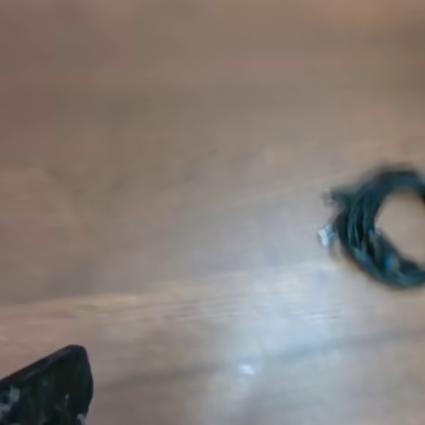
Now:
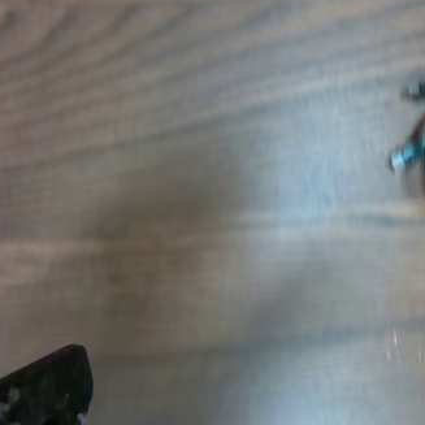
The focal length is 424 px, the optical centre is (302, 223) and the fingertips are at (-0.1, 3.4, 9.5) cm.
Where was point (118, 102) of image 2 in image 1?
[153, 211]
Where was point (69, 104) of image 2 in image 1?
[123, 214]
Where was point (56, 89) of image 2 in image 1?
[115, 205]
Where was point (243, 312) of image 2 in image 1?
[231, 338]
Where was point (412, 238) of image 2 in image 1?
[340, 284]
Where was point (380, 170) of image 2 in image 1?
[314, 243]
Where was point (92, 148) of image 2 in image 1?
[137, 239]
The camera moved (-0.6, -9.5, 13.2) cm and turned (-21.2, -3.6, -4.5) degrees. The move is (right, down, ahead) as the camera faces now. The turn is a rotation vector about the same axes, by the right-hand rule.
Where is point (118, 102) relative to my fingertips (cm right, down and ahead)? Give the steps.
In image 1: (153, 211)
Lens distortion: small
With the camera's turn undone = (153, 211) rotated by (21.2, 3.6, 4.5) degrees = (179, 35)
Disparity in y = 35 - 102 = -67 px
Pixels from centre = 35 - 223 = -188 px
Depth = (focal length × move down - pixels from centre × move ahead) / disparity = (424 × (-9.5) - (-188) × 13.2) / (-67) = (-4028 - (-2481.6)) / (-67) = -1546.4 / (-67) = 23.1 cm
Right of the camera = (x - centre x) × depth / focal length = (118 - 302) × 23.1 / 424 = -10.0 cm
Down from the camera = (y - centre y) × depth / focal length = (102 - 223) × 23.1 / 424 = -6.6 cm
Offset = (right, down, depth) - fingertips = (-10.0, -6.6, 23.1) - (-0.1, 3.4, 9.5) = (-9.9, -10.0, 13.6) cm
Would closing now pinch that exact spot? no
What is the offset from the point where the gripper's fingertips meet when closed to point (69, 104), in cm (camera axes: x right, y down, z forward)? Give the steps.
In image 1: (123, 214)
Lens distortion: small
With the camera's turn undone = (123, 214) rotated by (21.2, 3.6, 4.5) degrees = (148, 36)
Disparity in x = 148 - 69 = 79 px
Pixels from centre = 148 - 302 = -154 px
Depth = (focal length × move right - pixels from centre × move ahead) / disparity = (424 × (-0.6) - (-154) × 13.2) / 79 = (-254.4 - (-2032.8)) / 79 = 1778.4 / 79 = 22.5 cm
Right of the camera ≈ -12.5 cm
Down from the camera ≈ -6.4 cm
Offset = (right, down, depth) - fingertips = (-12.5, -6.4, 22.5) - (-0.1, 3.4, 9.5) = (-12.4, -9.8, 13.0) cm
Would closing now pinch that exact spot? no
